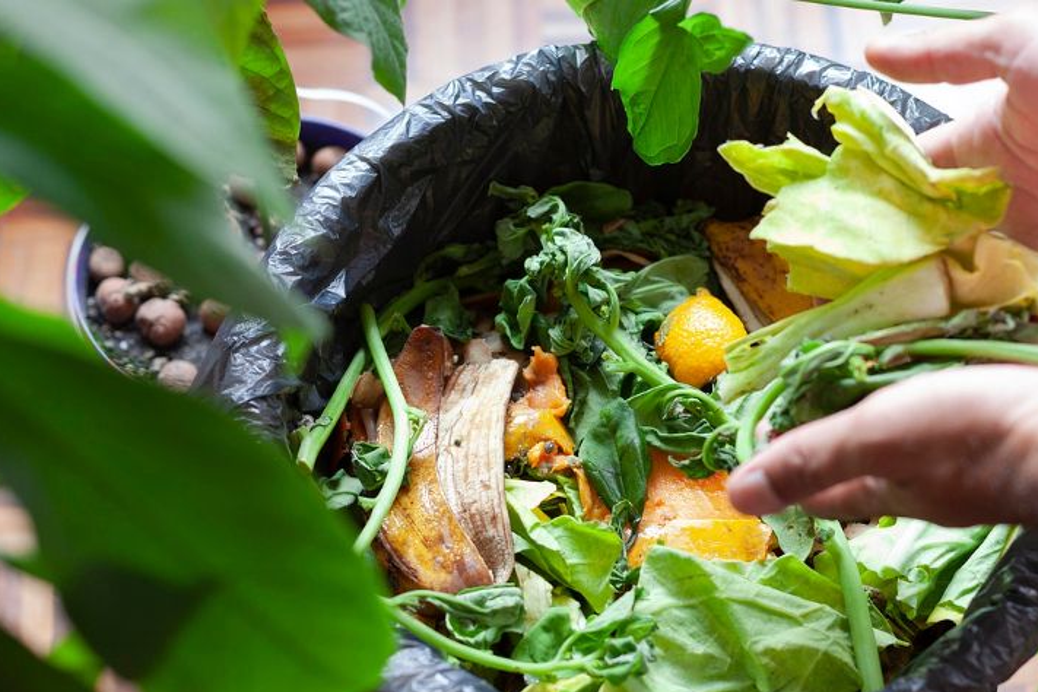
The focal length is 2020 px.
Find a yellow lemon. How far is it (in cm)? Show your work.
Pixel: (697, 339)
Edges: (678, 378), (717, 298)
Size in the image = sqrt((717 - 678)^2 + (378 - 298)^2) = 89 px
Real size ≈ 4.7 cm
Depth = focal length * real size / size in the image = 2020 * 4.7 / 89 = 106.7 cm
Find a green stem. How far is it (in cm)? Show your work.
Pixel: (399, 432)
Edges: (371, 307), (371, 543)
Size in the image = 543 - 307 = 236 px
Real size ≈ 11.6 cm
Depth = focal length * real size / size in the image = 2020 * 11.6 / 236 = 99.3 cm
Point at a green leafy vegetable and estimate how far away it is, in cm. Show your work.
Pixel: (862, 196)
Edges: (721, 155), (1005, 202)
Size in the image = sqrt((1005 - 721)^2 + (202 - 155)^2) = 288 px
Real size ≈ 12.7 cm
Depth = focal length * real size / size in the image = 2020 * 12.7 / 288 = 89.1 cm
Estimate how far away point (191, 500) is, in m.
0.60
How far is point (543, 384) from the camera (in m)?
1.06
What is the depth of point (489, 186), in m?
1.09
